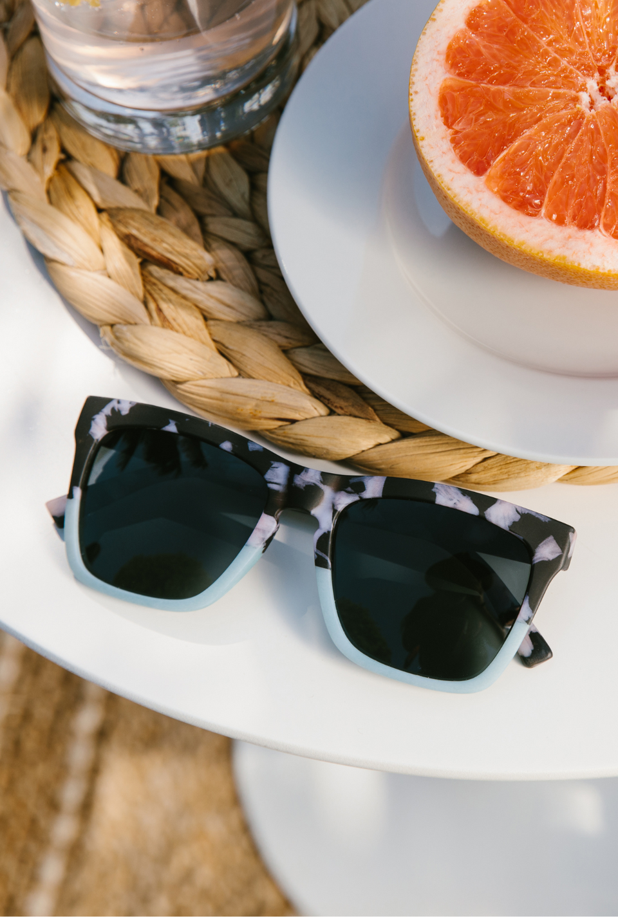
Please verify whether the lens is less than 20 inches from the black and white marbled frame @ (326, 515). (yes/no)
yes
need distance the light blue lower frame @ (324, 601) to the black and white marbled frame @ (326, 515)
~1.0 inches
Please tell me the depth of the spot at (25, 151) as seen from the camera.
Roughly 12.2 inches from the viewpoint.
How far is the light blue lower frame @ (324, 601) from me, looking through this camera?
It's 10.9 inches away.
